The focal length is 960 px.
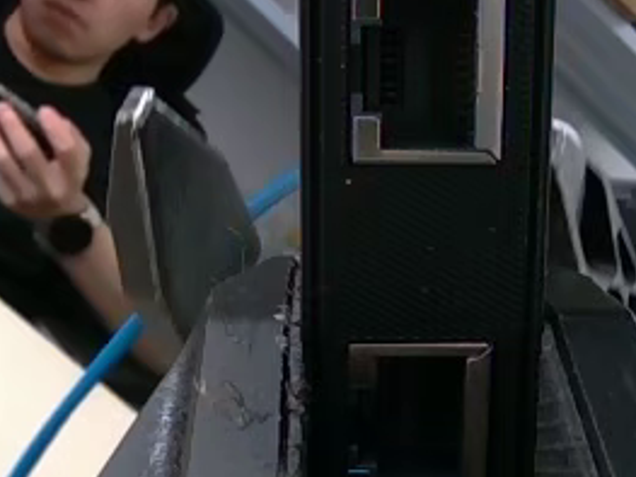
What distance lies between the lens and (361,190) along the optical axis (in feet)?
0.26

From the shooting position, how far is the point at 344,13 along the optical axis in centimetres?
7.7

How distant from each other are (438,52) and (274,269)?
2.5 centimetres

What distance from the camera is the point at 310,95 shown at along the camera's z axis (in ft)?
0.26

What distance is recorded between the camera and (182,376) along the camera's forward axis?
7.4 cm

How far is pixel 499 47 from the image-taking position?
0.08m

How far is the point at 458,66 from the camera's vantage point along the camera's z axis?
0.253 feet

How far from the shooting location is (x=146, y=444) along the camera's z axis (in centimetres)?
7.0

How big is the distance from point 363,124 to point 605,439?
0.03 metres

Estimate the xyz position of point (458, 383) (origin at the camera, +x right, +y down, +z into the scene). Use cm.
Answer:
(1.1, 1.2, 7.9)

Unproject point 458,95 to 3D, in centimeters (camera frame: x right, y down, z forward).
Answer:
(1.1, -1.2, 7.7)

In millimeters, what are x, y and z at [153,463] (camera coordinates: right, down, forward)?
(-12, 16, 68)

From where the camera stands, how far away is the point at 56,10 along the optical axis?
973 mm

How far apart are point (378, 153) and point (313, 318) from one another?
15 mm

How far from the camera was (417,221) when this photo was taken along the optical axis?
0.08 metres
